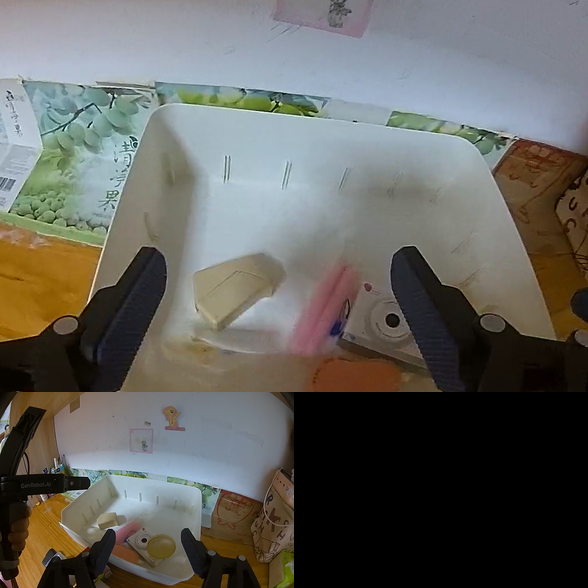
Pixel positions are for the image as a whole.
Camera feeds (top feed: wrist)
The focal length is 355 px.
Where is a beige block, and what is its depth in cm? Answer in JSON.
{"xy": [237, 289], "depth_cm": 25.3}
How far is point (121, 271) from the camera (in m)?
0.210
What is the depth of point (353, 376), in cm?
21.7
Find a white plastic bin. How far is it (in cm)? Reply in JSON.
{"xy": [494, 189], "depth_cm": 28.0}
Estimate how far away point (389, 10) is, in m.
0.249
